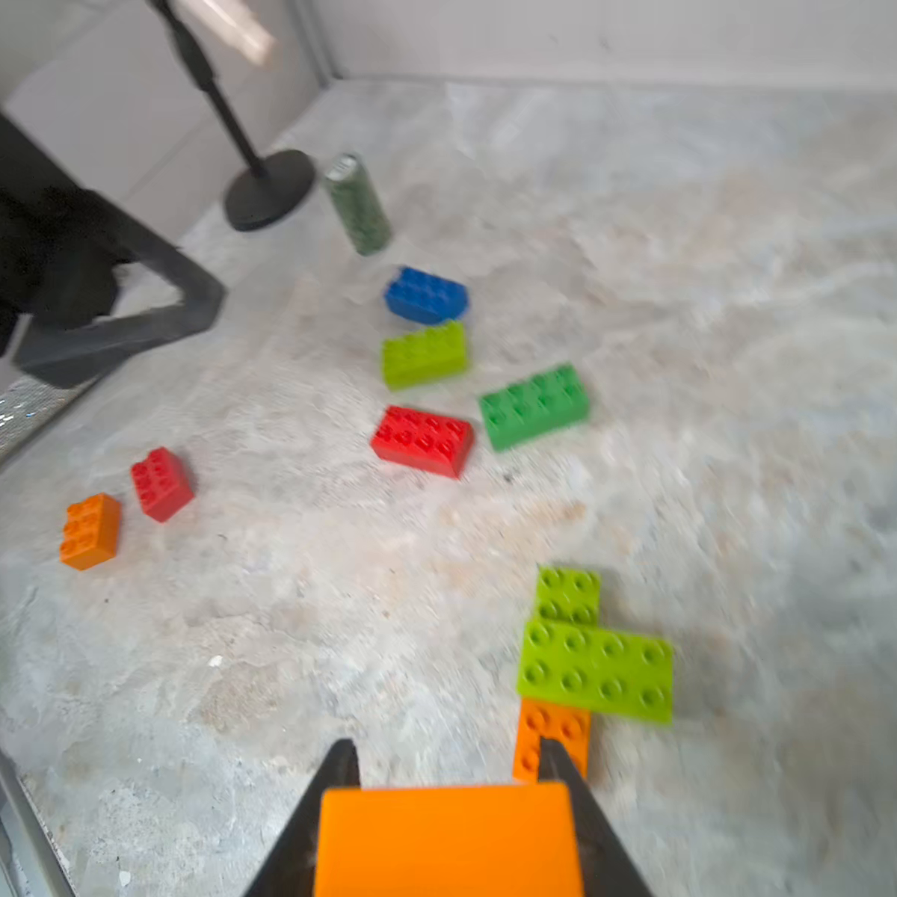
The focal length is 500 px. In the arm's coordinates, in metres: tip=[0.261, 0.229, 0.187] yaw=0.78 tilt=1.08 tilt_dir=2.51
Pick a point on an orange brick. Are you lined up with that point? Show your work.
Orange brick: pixel (448, 844)
Going straight down, the gripper lands at: (553, 808)
Gap right in the image ≈ 0.007 m (measured parallel to the ground, though from here the point appears left of the landing spot)
Gap up in the image ≈ -0.013 m
Image right, in the arm's axes = (cos(yaw), sin(yaw)) = (cos(0.78), sin(0.78)) = (0.711, 0.703)
Image up, in the arm's axes = (-sin(yaw), cos(yaw)) = (-0.703, 0.711)
Move = gap right × image right + gap up × image up = 0.007 × (0.711, 0.703) + (-0.013) × (-0.703, 0.711) = (0.014, -0.004) m
Goal = tip + move = (0.261, 0.229) + (0.014, -0.004) = (0.275, 0.225) m
Distance to move = √(0.014² + (-0.004)²) = 0.015 m
Lined up (within 0.02 m)? 0.015 < 0.02, so yes
